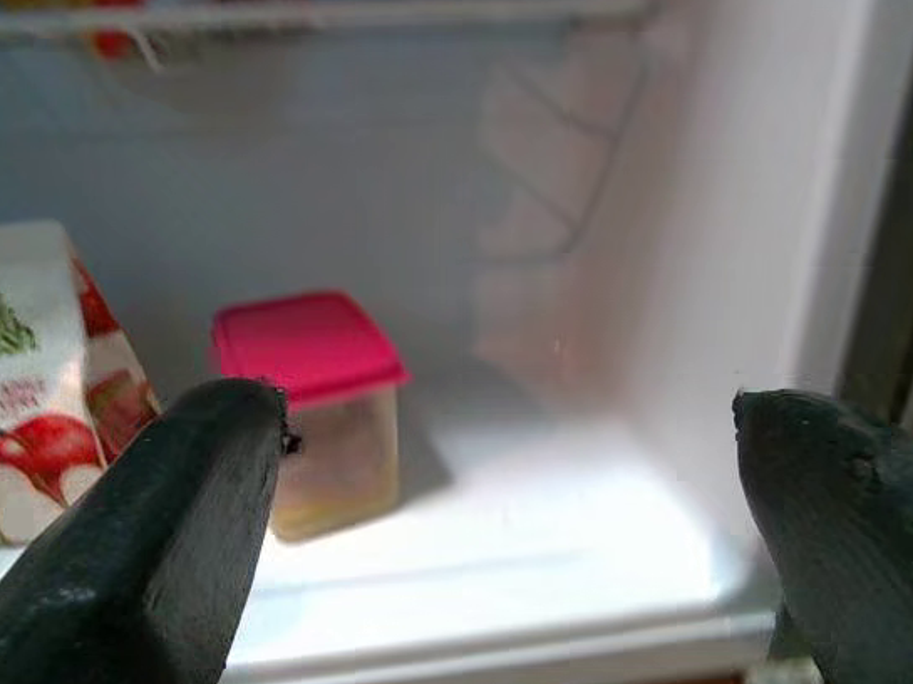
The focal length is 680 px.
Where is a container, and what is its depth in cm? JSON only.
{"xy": [307, 406], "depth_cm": 24.0}
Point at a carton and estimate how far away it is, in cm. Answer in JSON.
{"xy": [4, 381], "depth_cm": 24.5}
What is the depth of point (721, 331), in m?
0.23
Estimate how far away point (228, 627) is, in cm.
7.9
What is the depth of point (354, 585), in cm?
24.5
